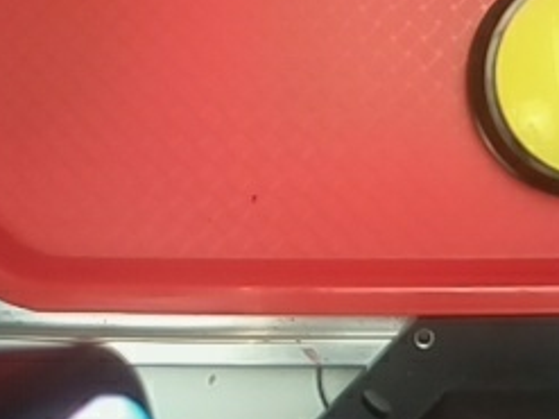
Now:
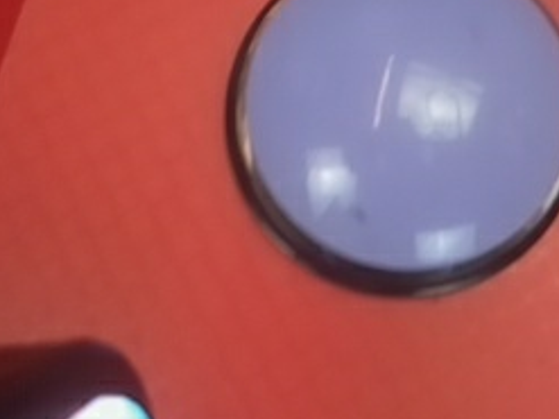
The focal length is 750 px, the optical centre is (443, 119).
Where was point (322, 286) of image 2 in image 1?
out of view
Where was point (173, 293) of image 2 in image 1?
out of view
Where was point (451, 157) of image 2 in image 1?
out of view
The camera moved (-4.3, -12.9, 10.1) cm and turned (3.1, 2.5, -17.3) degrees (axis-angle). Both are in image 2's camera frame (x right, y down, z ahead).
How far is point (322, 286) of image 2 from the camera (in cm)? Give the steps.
In image 1: out of view, so can't triangulate
Depth ≈ 18.2 cm
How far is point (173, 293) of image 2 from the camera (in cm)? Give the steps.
In image 1: out of view, so can't triangulate
Depth ≈ 17.9 cm
